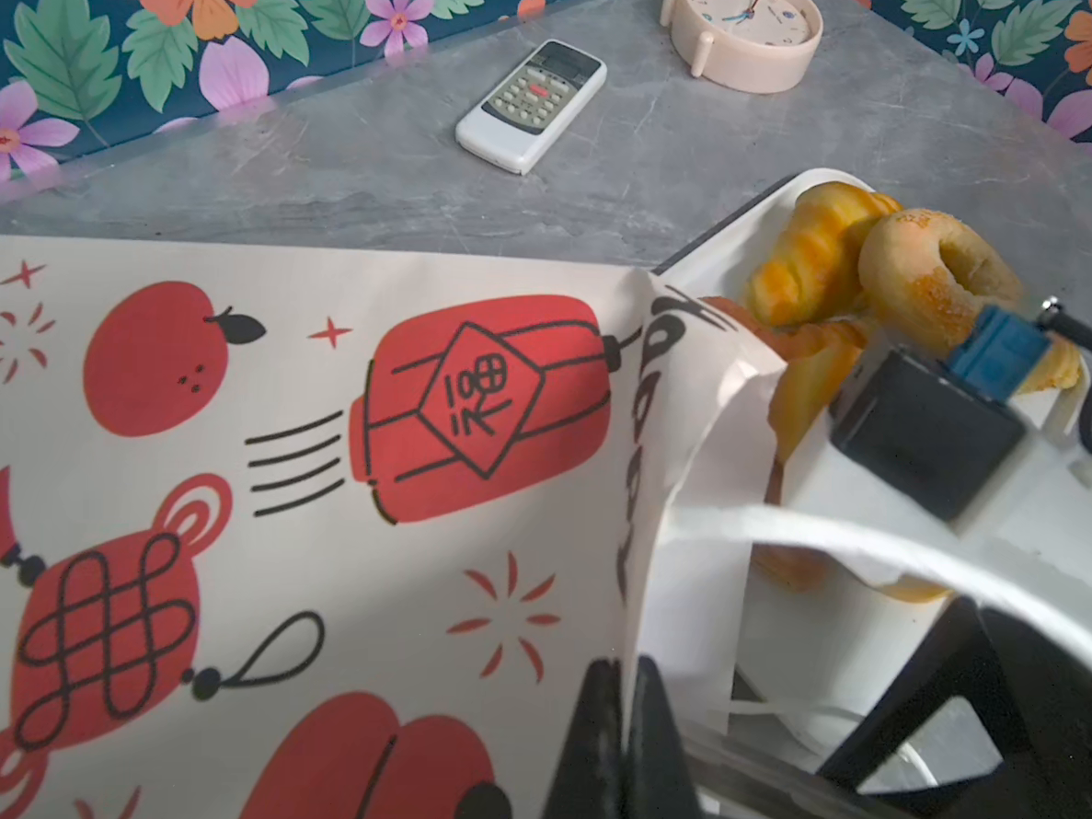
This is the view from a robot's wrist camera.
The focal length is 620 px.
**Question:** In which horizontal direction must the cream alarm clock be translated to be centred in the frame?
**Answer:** Left

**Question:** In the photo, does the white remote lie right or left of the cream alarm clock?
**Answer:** Left

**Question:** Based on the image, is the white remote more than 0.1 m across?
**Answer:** No

